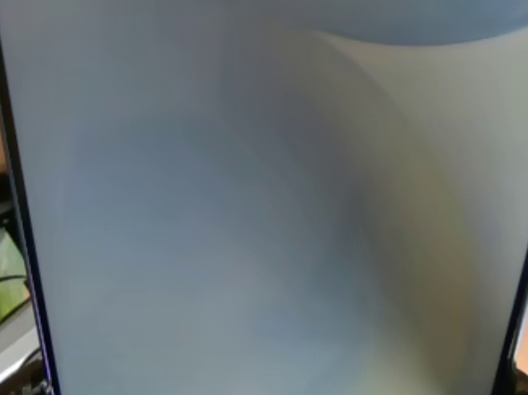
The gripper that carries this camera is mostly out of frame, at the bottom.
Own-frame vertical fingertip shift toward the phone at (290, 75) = up
